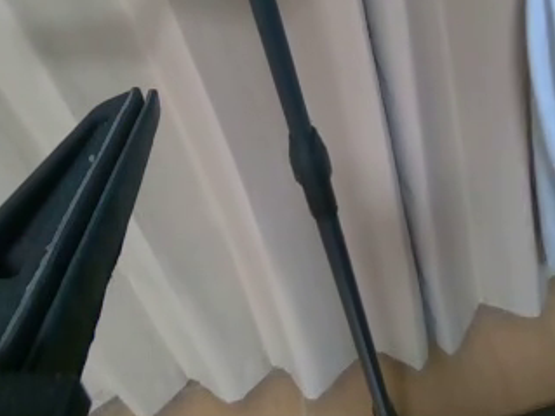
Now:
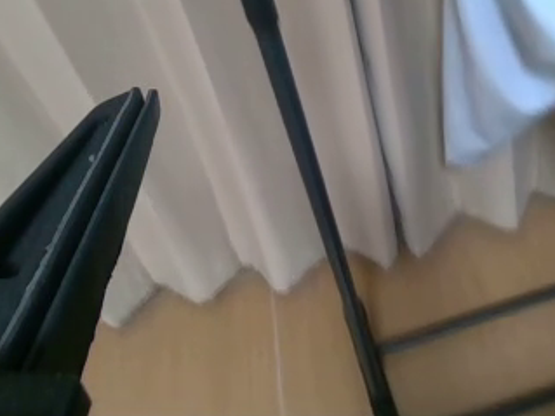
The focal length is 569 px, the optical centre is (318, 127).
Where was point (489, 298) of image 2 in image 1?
[516, 398]
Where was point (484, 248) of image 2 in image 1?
[509, 343]
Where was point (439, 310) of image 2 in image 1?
[466, 410]
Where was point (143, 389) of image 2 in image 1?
out of view
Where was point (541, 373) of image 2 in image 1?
out of view
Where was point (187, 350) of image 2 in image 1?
out of view
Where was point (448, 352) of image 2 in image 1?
out of view
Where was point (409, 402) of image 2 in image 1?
out of view
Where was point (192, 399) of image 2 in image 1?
out of view
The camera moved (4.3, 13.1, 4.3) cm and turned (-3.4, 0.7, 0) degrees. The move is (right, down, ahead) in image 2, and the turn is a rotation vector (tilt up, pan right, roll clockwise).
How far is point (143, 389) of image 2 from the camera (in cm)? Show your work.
Same point in image 1: out of view, so can't triangulate
Estimated depth ≈ 109.0 cm
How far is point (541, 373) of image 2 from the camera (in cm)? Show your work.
Same point in image 1: out of view, so can't triangulate
Estimated depth ≈ 95.5 cm
